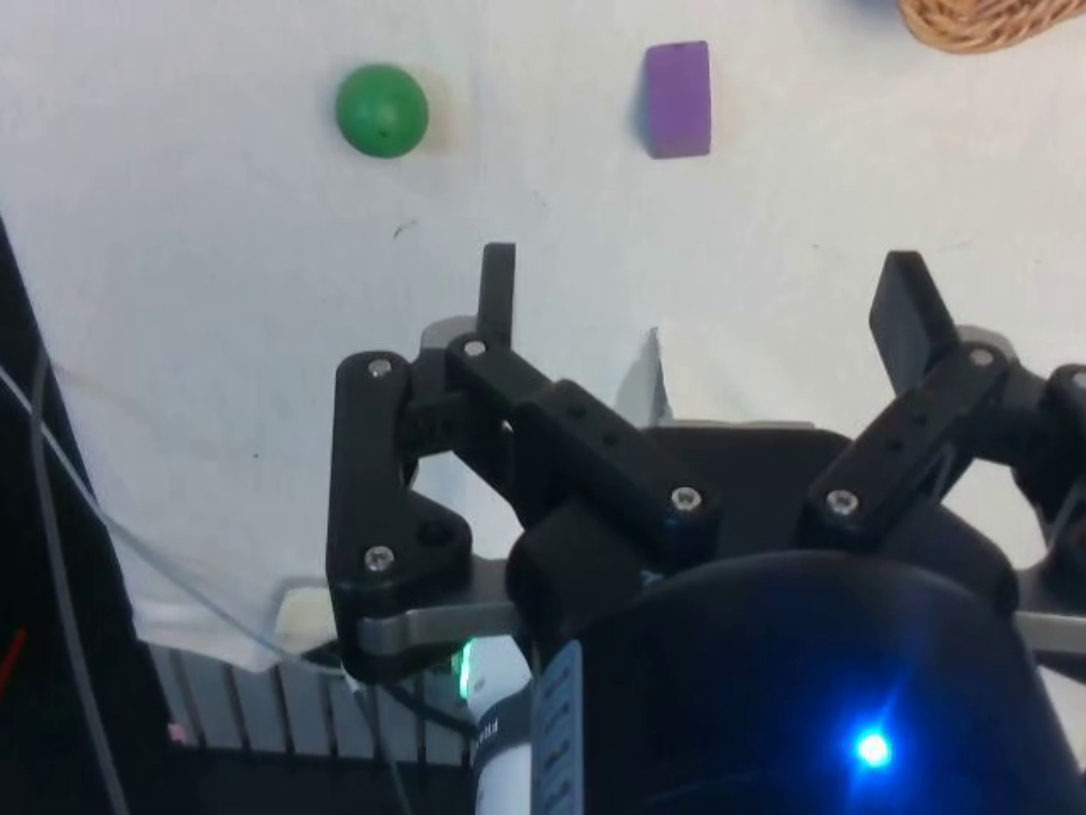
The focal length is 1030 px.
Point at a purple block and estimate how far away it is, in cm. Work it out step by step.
Location: (676, 68)
Edge pixels: (677, 44), (677, 157)
Size in pixels = 157 - 44 = 113 px
Real size ≈ 5.2 cm
Distance = focal length * real size / size in pixels = 1030 * 5.2 / 113 = 47.4 cm
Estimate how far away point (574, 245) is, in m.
0.563
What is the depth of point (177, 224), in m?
0.571
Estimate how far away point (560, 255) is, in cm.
56.8
